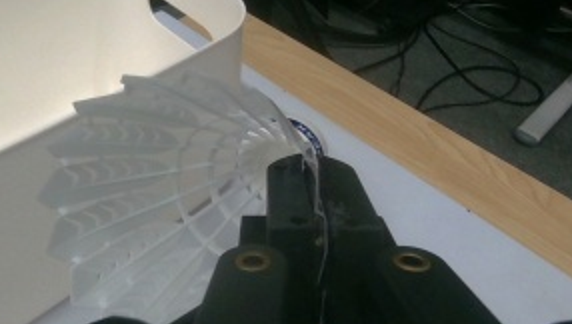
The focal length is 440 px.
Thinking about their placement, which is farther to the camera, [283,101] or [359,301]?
[283,101]

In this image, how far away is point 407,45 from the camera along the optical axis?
1659 millimetres

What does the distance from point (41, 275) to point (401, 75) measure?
1455 mm

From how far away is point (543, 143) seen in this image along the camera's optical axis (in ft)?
4.42

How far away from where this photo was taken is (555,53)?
5.493 feet

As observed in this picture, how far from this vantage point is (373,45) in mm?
1639

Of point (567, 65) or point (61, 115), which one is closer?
point (61, 115)

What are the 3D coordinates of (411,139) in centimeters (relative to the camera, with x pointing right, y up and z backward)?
(12.2, 2.3, -43.6)

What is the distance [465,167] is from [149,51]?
11.97 inches

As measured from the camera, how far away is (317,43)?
150.1cm

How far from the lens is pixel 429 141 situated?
1.427 ft

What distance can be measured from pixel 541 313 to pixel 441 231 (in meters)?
0.08

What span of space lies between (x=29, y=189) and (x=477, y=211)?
0.34m

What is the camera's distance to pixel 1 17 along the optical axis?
30.7 centimetres

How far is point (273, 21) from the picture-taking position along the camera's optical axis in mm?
1616

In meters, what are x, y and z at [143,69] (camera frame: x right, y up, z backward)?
(-0.125, 0.081, -0.375)
